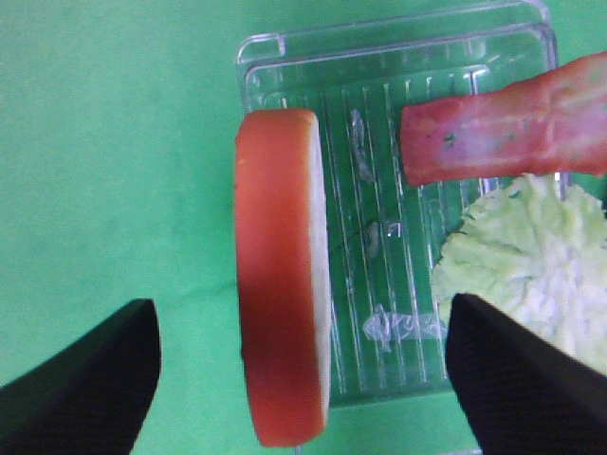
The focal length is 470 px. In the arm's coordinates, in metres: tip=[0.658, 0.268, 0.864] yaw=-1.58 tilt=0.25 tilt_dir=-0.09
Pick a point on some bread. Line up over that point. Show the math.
Bread: at (281, 275)
Where the gripper would land: (301, 329)
Error right in the picture ~ -0.006 m
Error up in the picture ~ 0.016 m
Picture right, in the arm's axes = (cos(yaw), sin(yaw)) = (cos(-1.58), sin(-1.58)) = (-0.009, -1.000)
Picture up, in the arm's axes = (-sin(yaw), cos(yaw)) = (1.000, -0.009)
Move = error right * picture right + error up * picture up = -0.006 * (-0.009, -1.000) + 0.016 * (1.000, -0.009) = (0.016, 0.006) m
New position = tip + move = (0.658, 0.268) + (0.016, 0.006) = (0.674, 0.274) m
Length of the move = sqrt(0.016**2 + 0.006**2) = 0.017 m
Lined up already (within 0.02 m)? 0.017 < 0.02, so yes
